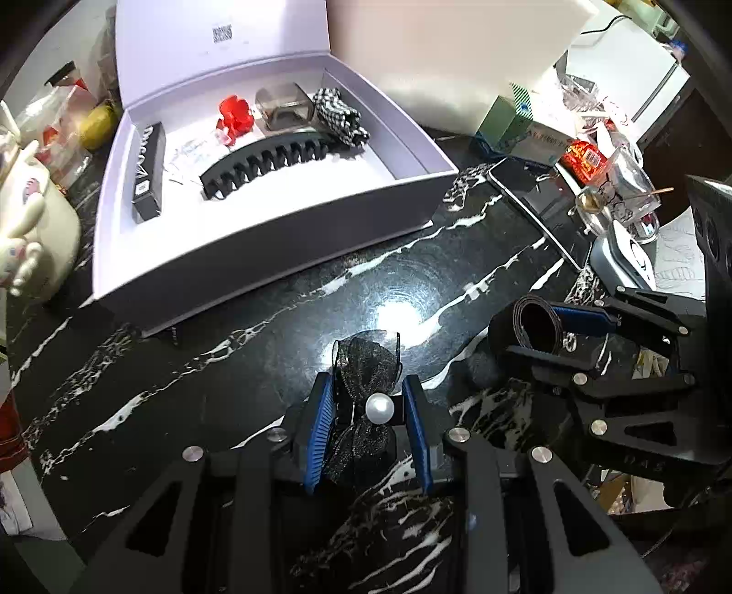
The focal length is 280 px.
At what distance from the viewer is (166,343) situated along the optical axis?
0.14 meters

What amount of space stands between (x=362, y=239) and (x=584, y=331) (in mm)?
159

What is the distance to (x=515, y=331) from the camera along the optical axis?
131mm

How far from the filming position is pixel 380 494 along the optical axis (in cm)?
13.8

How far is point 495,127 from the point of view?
0.778 ft

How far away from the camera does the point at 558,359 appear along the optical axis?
11.2cm

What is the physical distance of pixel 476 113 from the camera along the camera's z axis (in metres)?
0.24

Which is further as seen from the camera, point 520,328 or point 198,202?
point 198,202

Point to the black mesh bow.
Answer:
(366, 366)

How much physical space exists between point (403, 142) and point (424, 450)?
20.5 cm

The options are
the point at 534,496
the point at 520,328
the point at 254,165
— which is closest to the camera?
the point at 534,496

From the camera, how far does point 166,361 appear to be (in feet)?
0.46

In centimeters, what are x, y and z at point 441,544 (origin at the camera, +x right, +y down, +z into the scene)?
(5.0, 15.3, 13.0)

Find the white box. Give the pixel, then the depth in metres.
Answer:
(275, 238), 0.136 metres

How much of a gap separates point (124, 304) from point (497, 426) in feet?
0.78

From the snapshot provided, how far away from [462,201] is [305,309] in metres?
0.17

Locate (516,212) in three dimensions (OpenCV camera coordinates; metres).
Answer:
(0.151, -0.096, 0.240)

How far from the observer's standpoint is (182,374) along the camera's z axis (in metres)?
0.14

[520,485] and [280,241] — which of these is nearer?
[520,485]
